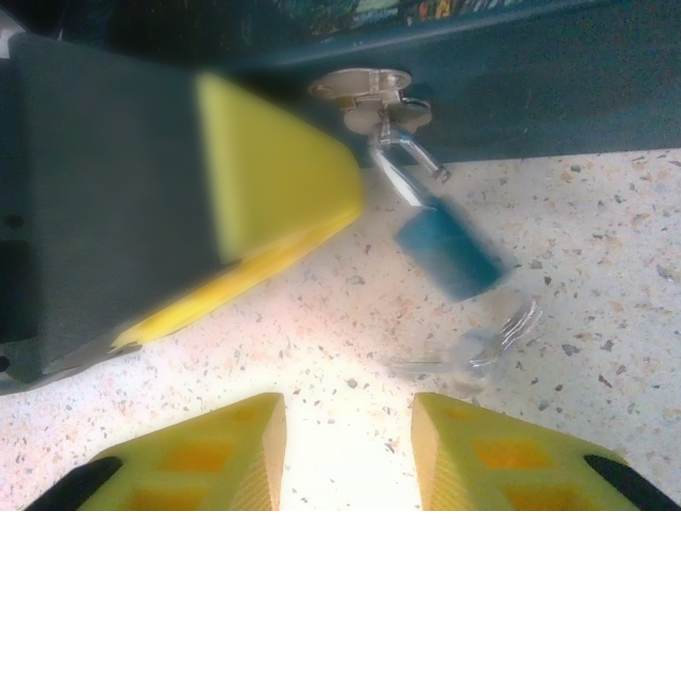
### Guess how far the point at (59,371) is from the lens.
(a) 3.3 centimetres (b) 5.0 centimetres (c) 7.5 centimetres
c

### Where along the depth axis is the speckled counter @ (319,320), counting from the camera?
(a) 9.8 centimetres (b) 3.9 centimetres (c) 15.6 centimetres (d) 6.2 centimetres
c

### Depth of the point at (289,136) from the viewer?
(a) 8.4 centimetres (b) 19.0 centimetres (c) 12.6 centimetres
a

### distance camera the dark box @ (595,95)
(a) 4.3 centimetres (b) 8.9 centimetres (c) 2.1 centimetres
b

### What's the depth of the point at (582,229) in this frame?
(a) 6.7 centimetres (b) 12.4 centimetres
b

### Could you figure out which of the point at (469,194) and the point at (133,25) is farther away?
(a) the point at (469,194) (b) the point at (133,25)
a

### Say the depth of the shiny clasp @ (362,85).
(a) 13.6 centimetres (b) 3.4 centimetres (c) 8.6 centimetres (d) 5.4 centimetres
c

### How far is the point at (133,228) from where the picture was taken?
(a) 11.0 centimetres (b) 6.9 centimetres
b

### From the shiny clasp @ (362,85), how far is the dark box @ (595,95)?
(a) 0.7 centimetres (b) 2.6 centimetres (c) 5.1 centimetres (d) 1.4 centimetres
c

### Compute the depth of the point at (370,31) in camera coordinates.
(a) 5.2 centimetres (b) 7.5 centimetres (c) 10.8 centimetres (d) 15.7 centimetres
b

